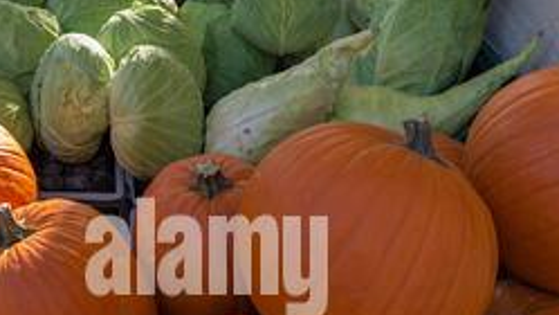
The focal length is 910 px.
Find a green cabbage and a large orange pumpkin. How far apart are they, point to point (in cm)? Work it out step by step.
Green cabbage: at (281, 102), depth ~ 145.2 cm
Large orange pumpkin: at (378, 253), depth ~ 105.3 cm
Difference across the image ~ 26.5 cm
Depth difference = 145.2 - 105.3 = 39.9 cm
Distance = sqrt(difference across the image**2 + depth difference**2) = sqrt(26.5**2 + 39.9**2) = 47.9 cm
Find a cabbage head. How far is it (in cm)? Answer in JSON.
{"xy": [153, 111], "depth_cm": 147.7}
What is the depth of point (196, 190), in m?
1.274
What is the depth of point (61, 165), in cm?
160.8
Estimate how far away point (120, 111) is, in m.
1.494
